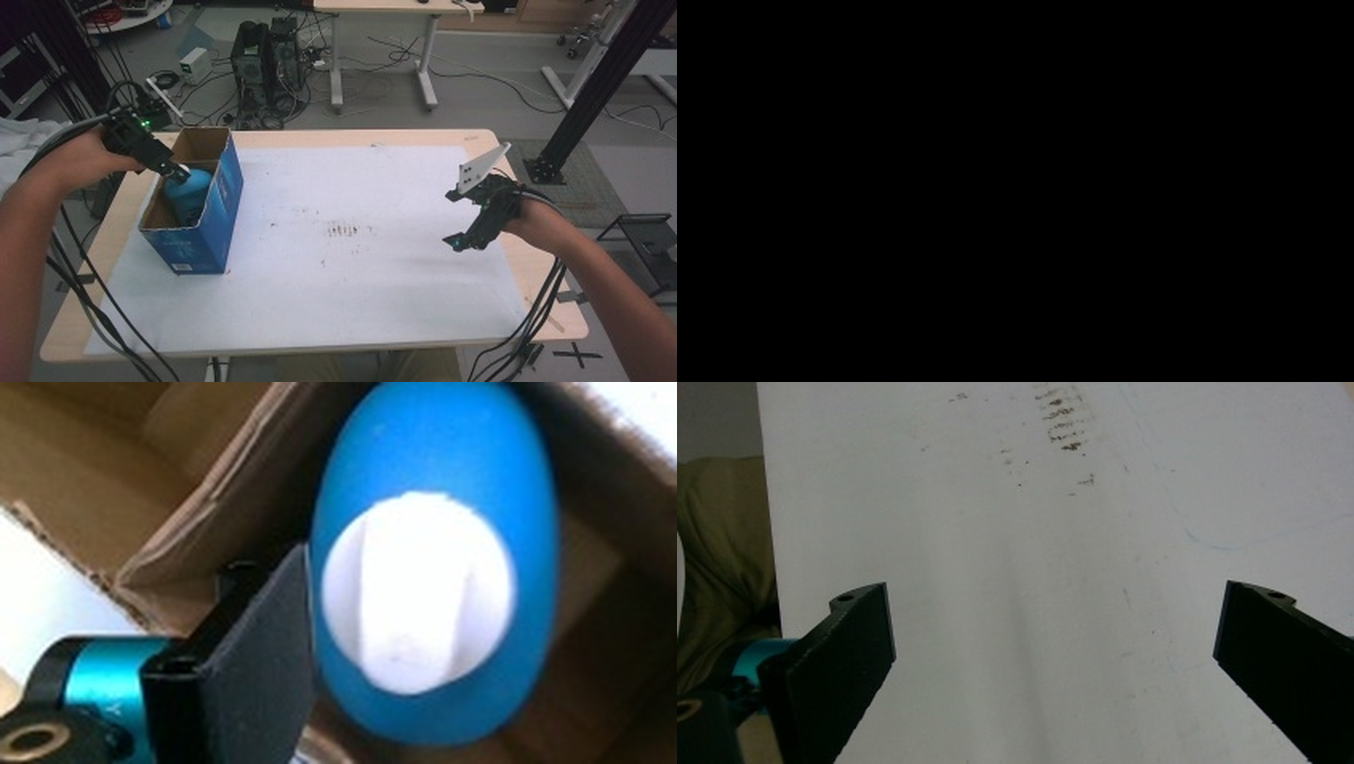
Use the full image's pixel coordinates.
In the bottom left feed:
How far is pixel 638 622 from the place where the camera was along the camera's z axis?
0.292 meters

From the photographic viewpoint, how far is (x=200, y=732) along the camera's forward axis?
0.250ft

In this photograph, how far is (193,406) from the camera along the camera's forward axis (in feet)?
1.075

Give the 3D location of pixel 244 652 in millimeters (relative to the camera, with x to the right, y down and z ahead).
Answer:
(-10, 9, 84)

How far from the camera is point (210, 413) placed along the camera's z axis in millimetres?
327

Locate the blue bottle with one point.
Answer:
(436, 556)

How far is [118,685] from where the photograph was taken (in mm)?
86

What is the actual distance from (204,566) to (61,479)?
0.162 feet

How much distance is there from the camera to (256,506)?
0.188 meters

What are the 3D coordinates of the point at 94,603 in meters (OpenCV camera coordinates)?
(-0.105, 0.013, 0.342)

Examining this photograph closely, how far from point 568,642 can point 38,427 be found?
0.691 ft

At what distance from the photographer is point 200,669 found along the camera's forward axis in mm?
76

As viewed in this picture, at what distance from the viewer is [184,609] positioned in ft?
0.585

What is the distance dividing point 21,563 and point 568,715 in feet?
0.824
